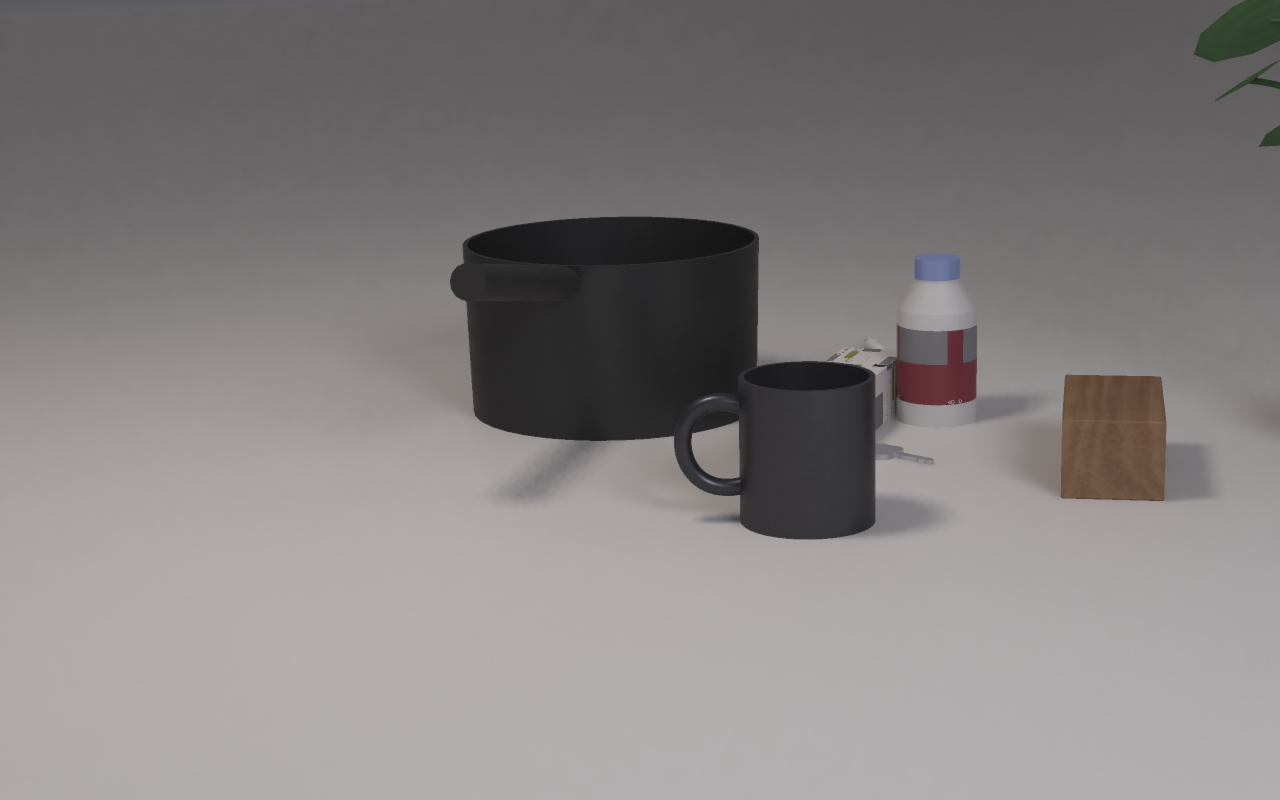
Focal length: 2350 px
[request] Ranking the pot near column 608, row 323 and the spot at column 817, row 533 by distance from the camera, which comes out farther?
A. the pot near column 608, row 323 B. the spot at column 817, row 533
[reply] A. the pot near column 608, row 323
[request] Which is farther out, the spot at column 1229, row 654 or the key near column 898, row 453?
A. the key near column 898, row 453 B. the spot at column 1229, row 654
[reply] A. the key near column 898, row 453
[request] Give me the depth of the mug near column 796, row 449.
A. 0.72 m B. 1.28 m
[reply] B. 1.28 m
[request] Which has the larger depth value, the spot at column 762, row 293 or the block near column 1113, row 438?
A. the block near column 1113, row 438 B. the spot at column 762, row 293
[reply] B. the spot at column 762, row 293
[request] How far back from the lens is the spot at column 170, row 528?
A. 2.89 m B. 6.19 m C. 0.63 m D. 1.35 m
[reply] D. 1.35 m
[request] What's the depth of the spot at column 661, row 466 in this frame?
A. 1.45 m B. 0.47 m C. 2.57 m D. 0.82 m
[reply] A. 1.45 m
